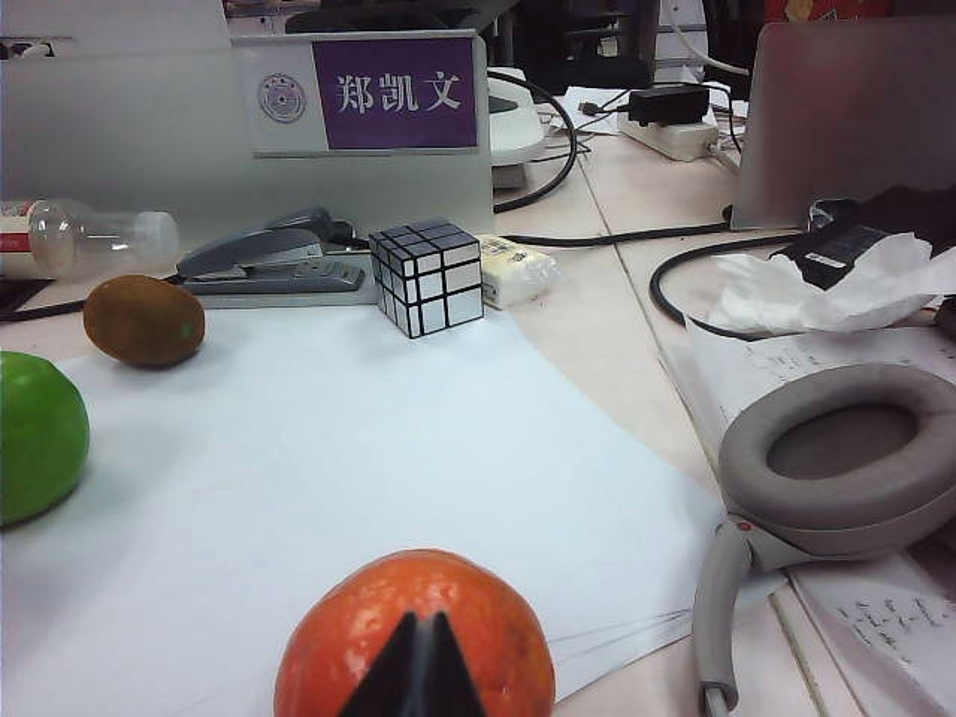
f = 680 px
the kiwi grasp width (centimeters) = 7.1
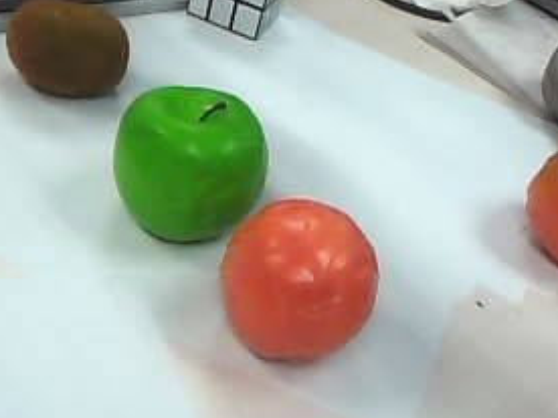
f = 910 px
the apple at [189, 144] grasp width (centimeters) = 7.7
